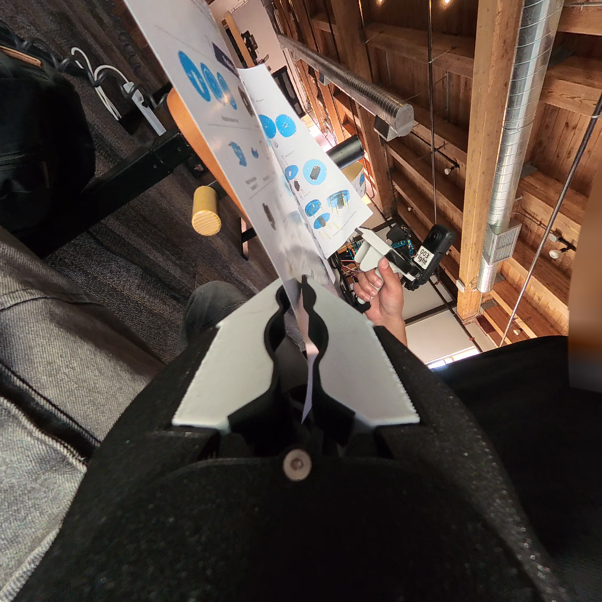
further back: the spot at (480, 14) or the spot at (191, 393):
The spot at (480, 14)
Euclidean distance the spot at (547, 243) to the spot at (42, 545):
5.21 metres
the spot at (42, 545) depth estimate:
0.12 metres
more distant of the spot at (508, 312) / the spot at (516, 211):
The spot at (508, 312)
more distant of the spot at (547, 243) / the spot at (180, 371):
The spot at (547, 243)
Euclidean distance the spot at (191, 393) to the spot at (180, 371):
0.01 metres
the spot at (508, 312) distance from the spot at (516, 211):
2.07 metres
